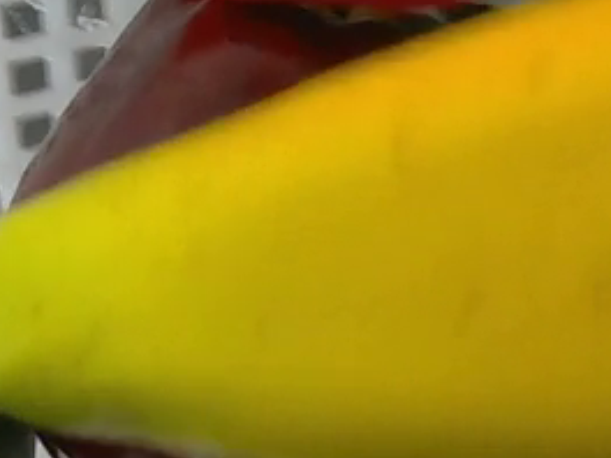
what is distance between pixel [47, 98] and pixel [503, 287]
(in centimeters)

Around 11.5 centimeters

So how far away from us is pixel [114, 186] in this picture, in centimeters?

Around 9.5 centimeters

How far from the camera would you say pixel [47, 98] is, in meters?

Around 0.169 meters

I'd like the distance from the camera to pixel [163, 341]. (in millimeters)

Around 90 millimeters

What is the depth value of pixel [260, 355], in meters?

Around 0.087 meters

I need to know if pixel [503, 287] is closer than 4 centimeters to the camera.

No

